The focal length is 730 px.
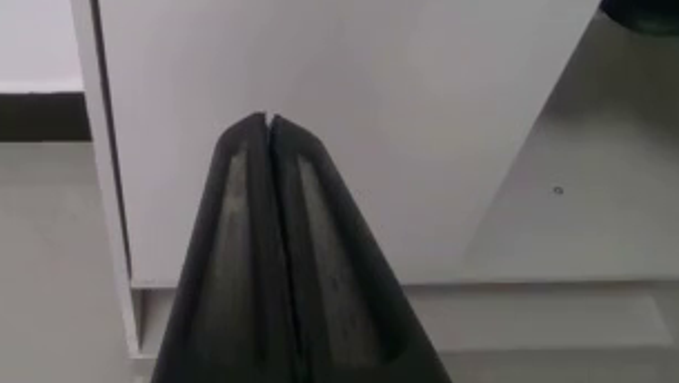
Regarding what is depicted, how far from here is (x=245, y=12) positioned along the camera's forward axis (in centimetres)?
28.1

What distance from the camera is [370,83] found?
1.065 feet

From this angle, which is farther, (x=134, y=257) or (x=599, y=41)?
(x=599, y=41)

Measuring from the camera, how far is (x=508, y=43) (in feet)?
1.038

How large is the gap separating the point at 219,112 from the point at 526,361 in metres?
0.380

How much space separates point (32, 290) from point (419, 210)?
12.24 inches

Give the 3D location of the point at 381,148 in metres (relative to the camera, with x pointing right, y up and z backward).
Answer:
(0.019, 0.022, -0.362)

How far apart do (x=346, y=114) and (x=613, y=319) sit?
384mm

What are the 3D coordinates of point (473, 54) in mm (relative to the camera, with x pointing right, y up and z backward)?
(54, 58, -319)

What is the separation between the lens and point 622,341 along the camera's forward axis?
622 millimetres

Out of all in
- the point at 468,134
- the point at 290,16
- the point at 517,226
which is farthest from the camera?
the point at 517,226

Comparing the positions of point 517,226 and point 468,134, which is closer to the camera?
point 468,134

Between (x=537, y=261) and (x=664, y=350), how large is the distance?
0.194 m

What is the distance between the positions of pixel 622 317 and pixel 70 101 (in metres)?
0.481

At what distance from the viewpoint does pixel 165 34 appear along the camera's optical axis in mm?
282

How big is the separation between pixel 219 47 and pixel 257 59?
1.7cm

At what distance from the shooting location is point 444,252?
0.455 meters

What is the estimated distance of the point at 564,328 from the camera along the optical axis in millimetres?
614

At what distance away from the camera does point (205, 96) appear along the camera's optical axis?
12.33 inches

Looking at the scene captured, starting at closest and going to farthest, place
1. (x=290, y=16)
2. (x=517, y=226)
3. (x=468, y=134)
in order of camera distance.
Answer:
1. (x=290, y=16)
2. (x=468, y=134)
3. (x=517, y=226)

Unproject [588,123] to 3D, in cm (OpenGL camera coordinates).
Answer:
(17.7, 5.0, -56.7)

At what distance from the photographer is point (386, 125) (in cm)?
34.9

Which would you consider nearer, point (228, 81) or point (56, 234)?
point (228, 81)
